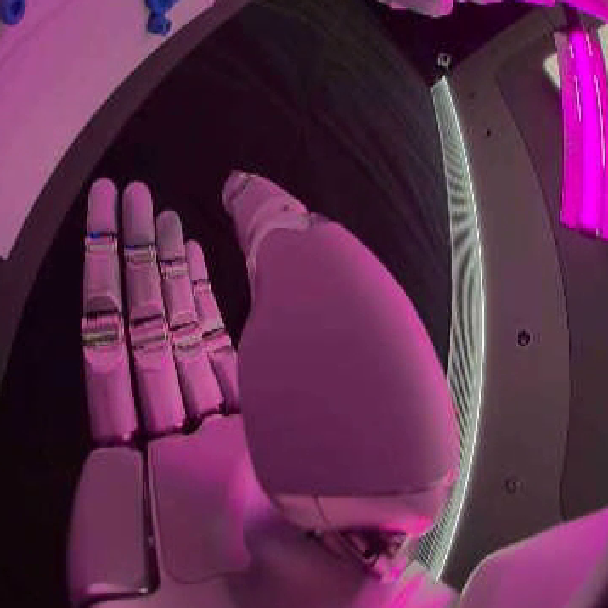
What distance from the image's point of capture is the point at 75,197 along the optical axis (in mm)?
167

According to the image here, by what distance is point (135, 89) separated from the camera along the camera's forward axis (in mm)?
177

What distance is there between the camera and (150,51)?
0.515ft

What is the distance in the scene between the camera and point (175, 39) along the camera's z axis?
0.192 meters

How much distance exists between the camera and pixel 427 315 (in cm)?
108.0

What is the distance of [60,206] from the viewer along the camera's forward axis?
0.143 meters
